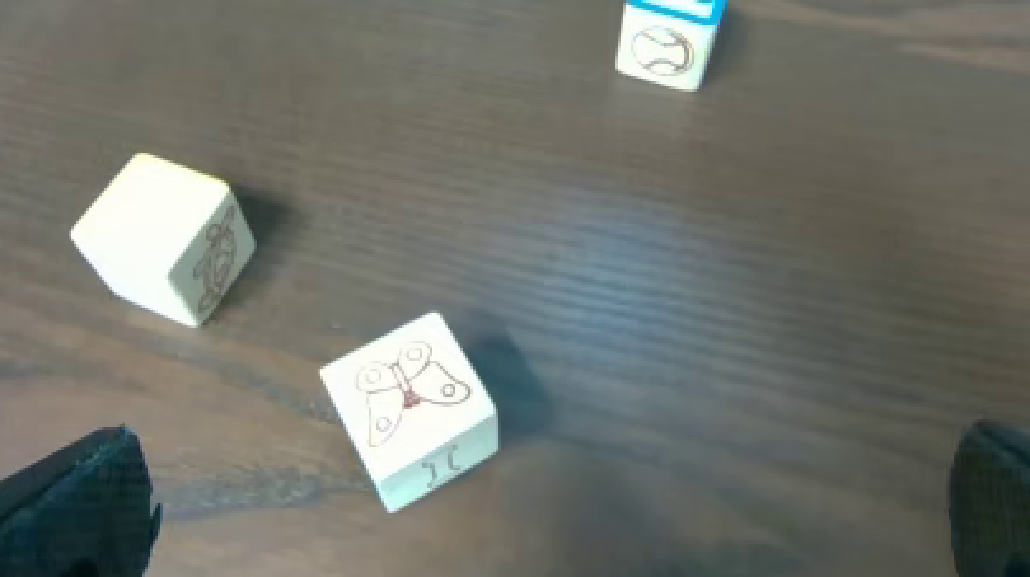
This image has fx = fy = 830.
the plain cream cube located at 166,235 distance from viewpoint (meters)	0.201
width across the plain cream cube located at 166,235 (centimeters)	4.0
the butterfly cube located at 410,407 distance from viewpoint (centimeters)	18.1
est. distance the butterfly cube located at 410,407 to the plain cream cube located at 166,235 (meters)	0.076
